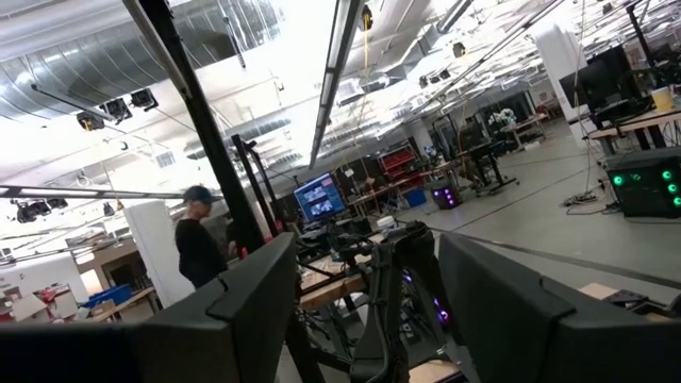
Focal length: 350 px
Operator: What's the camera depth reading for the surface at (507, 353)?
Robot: 0.07 m
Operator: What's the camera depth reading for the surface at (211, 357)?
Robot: 0.05 m
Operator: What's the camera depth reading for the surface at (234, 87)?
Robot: 4.43 m
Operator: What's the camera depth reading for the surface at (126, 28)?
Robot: 2.21 m
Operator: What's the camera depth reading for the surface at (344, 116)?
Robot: 5.99 m
